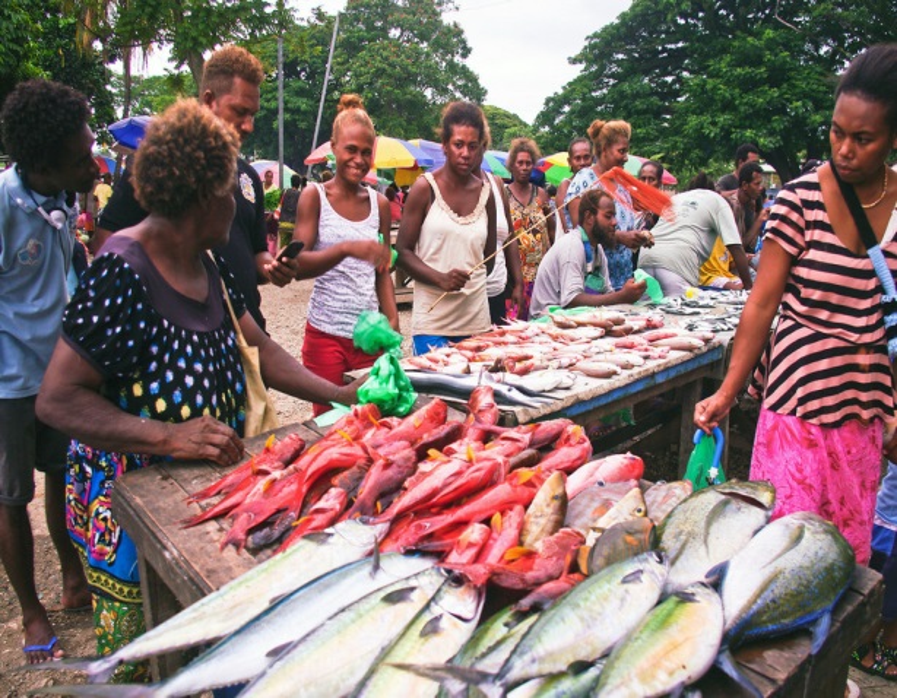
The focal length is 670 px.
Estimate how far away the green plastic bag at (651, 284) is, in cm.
592.2
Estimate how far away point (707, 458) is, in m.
2.758
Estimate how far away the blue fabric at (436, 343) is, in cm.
439.6
